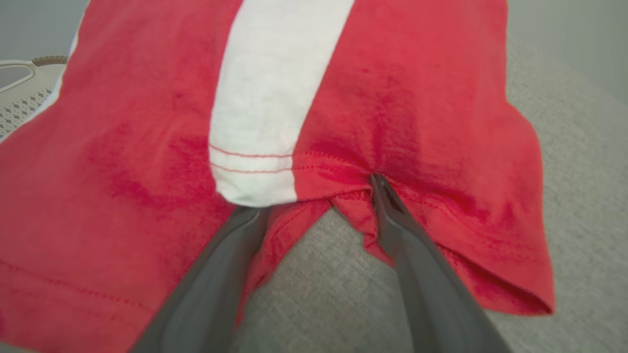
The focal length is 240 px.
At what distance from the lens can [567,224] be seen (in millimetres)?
94

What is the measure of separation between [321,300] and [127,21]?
0.538 ft

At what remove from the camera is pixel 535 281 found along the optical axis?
76mm

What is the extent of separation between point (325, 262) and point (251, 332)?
0.031m

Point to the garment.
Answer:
[417, 98]

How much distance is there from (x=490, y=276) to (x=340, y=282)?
51mm

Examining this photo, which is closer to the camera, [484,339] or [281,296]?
[484,339]

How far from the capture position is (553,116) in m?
0.122

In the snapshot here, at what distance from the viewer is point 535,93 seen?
0.420 ft

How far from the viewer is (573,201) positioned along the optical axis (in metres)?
0.099

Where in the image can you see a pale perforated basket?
[25, 88]

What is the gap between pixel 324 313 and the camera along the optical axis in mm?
74

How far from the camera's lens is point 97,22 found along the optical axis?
0.126m

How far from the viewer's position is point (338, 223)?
0.088m

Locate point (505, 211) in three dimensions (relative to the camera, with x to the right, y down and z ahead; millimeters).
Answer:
(70, 16, 85)

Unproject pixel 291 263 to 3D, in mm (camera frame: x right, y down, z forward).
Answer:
(-7, 32, 80)

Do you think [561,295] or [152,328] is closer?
[152,328]

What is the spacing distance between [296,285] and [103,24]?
16.8 cm

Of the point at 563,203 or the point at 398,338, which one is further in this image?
the point at 563,203
